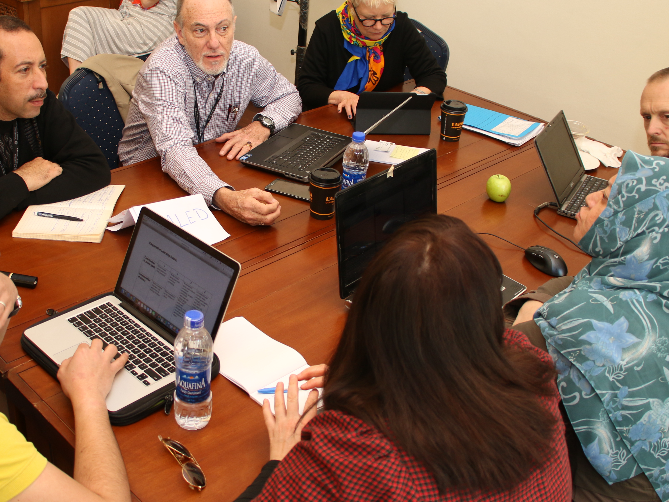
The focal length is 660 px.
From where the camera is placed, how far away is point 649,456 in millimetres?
1337

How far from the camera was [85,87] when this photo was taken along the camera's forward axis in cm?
235

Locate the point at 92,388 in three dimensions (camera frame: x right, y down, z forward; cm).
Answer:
(-45, 26, 121)

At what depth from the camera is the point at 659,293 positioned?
1368 mm

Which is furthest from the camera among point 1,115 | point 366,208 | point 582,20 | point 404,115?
point 582,20

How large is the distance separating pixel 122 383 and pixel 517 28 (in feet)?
9.94

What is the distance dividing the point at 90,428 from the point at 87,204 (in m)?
0.93

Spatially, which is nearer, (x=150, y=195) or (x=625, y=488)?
(x=625, y=488)

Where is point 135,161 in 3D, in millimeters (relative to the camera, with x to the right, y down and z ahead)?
(-769, -345, 2470)

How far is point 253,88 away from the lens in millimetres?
2613

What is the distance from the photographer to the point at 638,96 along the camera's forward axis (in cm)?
329

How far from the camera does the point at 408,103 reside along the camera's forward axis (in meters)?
2.56

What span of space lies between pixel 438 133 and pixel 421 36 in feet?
2.19

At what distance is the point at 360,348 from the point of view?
100 centimetres

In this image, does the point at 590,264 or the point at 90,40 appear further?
the point at 90,40

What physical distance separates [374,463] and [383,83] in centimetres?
253

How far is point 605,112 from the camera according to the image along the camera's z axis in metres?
3.41

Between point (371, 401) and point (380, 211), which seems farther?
point (380, 211)

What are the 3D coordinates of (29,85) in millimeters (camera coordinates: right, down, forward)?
(-943, -511, 1939)

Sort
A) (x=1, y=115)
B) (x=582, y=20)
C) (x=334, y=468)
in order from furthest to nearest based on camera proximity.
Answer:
1. (x=582, y=20)
2. (x=1, y=115)
3. (x=334, y=468)

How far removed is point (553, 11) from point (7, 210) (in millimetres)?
2833

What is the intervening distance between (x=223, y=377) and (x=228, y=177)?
3.09ft

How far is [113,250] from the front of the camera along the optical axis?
1.72m
